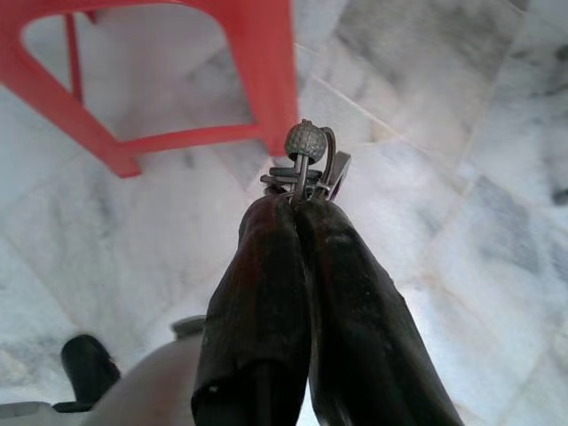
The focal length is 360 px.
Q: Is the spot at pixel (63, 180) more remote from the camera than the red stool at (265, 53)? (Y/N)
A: Y.
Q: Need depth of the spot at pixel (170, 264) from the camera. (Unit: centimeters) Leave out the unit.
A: 61.5
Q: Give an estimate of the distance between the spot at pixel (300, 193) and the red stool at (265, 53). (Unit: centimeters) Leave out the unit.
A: 27.0
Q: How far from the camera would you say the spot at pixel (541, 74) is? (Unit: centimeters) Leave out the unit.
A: 70.1
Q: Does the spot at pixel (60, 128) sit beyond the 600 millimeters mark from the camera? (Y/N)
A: N.
